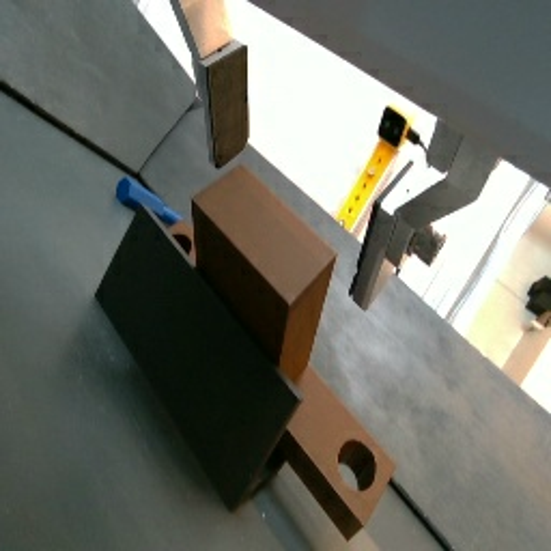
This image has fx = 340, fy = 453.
<question>What's the distance from my viewpoint to the surface at (x=41, y=252)?
A. 5.0 centimetres B. 2.6 centimetres C. 18.4 centimetres D. 9.6 centimetres</question>
<answer>C</answer>
<question>closest to cam between the surface at (x=222, y=528) and the surface at (x=134, y=515)?
A. the surface at (x=222, y=528) B. the surface at (x=134, y=515)</question>
<answer>B</answer>
<question>camera to the surface at (x=306, y=498) distance pls
A. 19.8 centimetres B. 41.5 centimetres C. 28.7 centimetres</question>
<answer>A</answer>
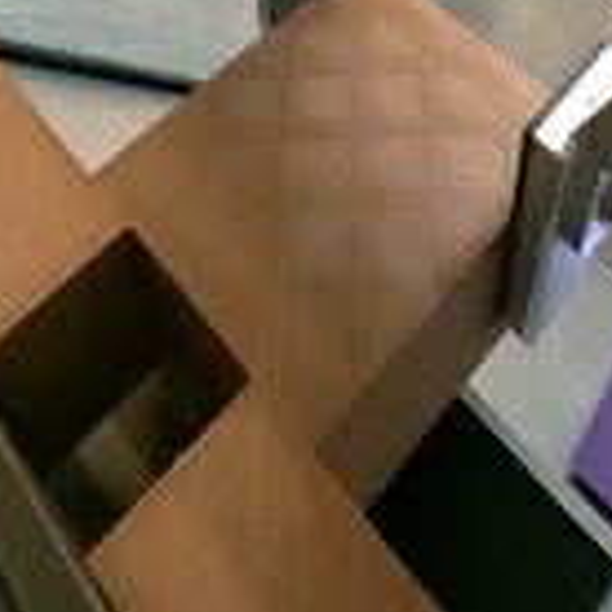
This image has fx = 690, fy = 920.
<question>What's the distance from my viewpoint to the surface at (x=303, y=104)?
A. 6.5 centimetres B. 12.6 centimetres</question>
<answer>B</answer>
<question>closest to cam between the surface at (x=374, y=179) and the surface at (x=55, y=600)?
A. the surface at (x=374, y=179) B. the surface at (x=55, y=600)</question>
<answer>B</answer>
<question>camera to the surface at (x=263, y=55) distance pls
A. 29.2 centimetres B. 13.3 centimetres</question>
<answer>B</answer>
